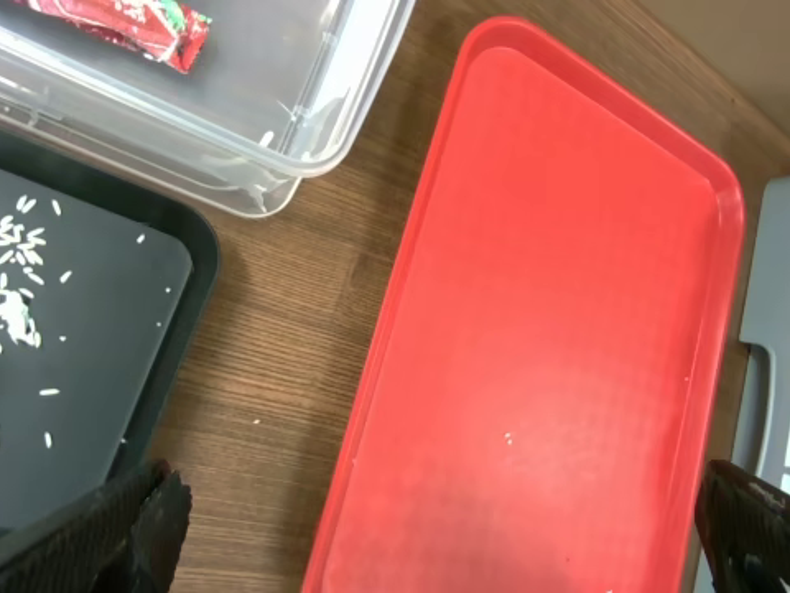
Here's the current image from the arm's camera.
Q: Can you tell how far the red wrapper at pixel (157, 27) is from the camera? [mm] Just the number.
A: 250
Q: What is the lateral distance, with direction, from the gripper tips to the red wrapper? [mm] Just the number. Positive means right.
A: -134
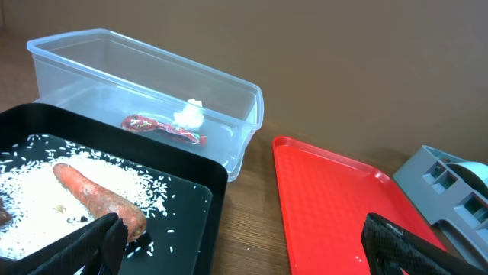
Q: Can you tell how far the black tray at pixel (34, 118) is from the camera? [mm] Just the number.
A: 317
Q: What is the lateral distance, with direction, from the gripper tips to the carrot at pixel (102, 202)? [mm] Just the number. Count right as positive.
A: -140
